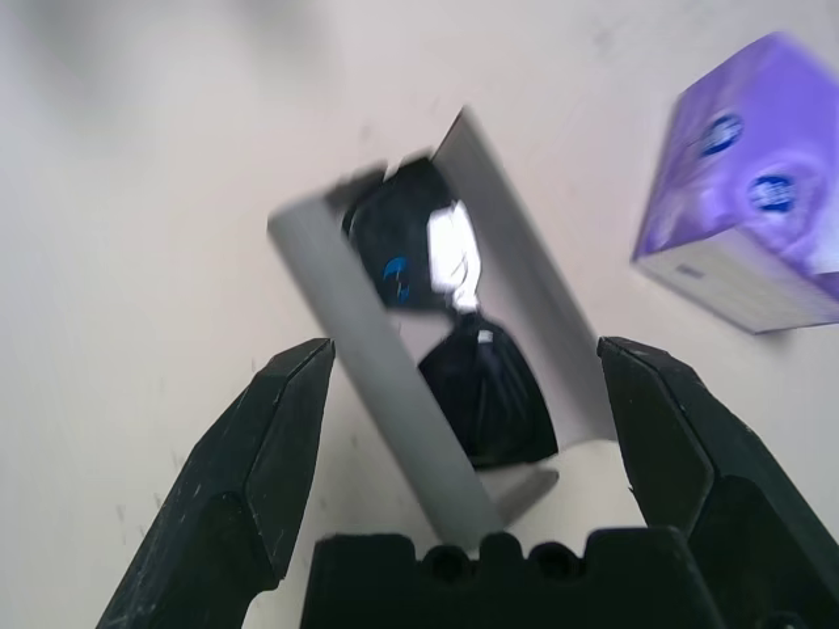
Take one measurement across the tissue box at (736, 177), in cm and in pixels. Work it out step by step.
Physical span ≈ 14.3 cm
Edges: (736, 54), (736, 324)
Span in the image = 324 − 54 = 270 px
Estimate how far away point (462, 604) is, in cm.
5.6
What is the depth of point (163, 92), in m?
0.209
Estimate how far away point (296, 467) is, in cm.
9.8
